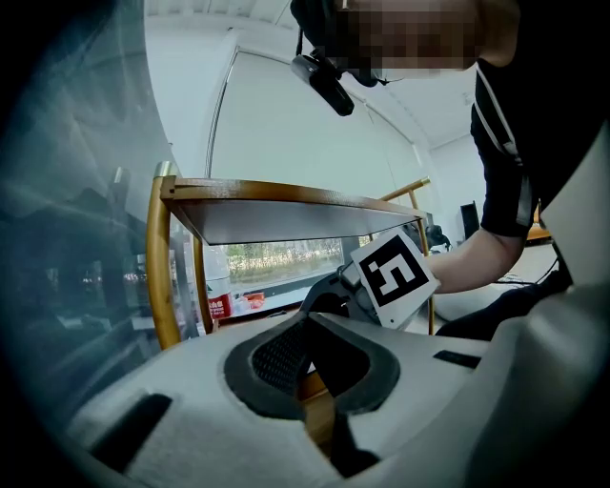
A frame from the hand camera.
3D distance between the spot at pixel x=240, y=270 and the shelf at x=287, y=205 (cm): 72.2
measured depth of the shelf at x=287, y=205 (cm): 15.7
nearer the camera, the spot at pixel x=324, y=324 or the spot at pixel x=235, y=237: spot at pixel x=324, y=324
